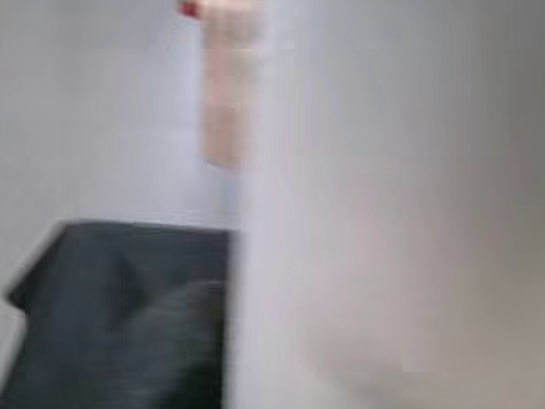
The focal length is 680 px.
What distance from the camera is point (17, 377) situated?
348 millimetres

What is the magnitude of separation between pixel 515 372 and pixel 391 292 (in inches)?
0.48

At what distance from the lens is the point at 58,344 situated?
0.370 meters

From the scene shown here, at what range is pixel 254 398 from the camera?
6.0 centimetres

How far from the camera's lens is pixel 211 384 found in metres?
0.069

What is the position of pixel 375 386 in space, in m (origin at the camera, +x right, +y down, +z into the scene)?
(0.008, 0.015, 0.054)

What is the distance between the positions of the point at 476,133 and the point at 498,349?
0.057 ft

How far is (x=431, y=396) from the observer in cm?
5.4

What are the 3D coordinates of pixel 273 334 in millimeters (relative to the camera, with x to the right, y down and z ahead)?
(0, 11, 57)

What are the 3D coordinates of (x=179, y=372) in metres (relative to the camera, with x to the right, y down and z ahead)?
(-0.009, 0.017, 0.067)

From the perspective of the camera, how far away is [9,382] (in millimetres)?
345

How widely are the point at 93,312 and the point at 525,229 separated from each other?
367mm

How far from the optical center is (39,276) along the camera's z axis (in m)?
0.417

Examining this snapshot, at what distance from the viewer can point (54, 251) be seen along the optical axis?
433 millimetres

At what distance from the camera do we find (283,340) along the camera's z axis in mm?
57
